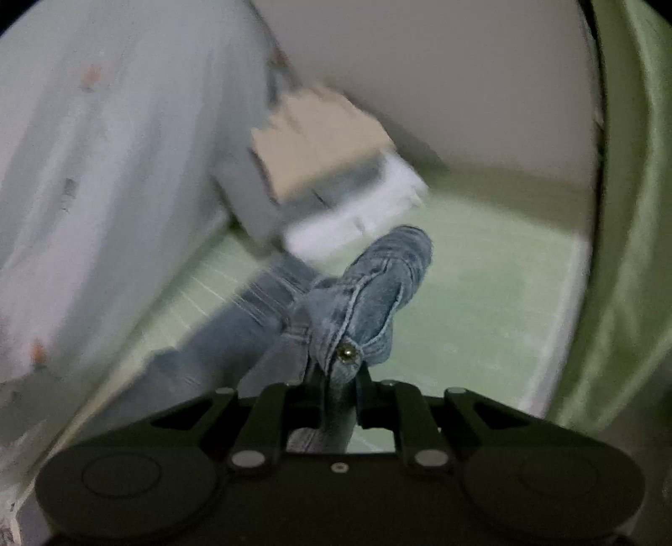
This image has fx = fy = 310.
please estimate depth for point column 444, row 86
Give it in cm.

38.1 cm

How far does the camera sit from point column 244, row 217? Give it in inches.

18.9 in

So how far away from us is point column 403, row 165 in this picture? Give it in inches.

16.8 in

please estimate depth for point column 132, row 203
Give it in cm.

42.4 cm

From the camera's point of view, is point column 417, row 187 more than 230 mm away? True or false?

true

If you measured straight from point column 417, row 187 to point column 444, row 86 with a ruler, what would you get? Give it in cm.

17.3 cm

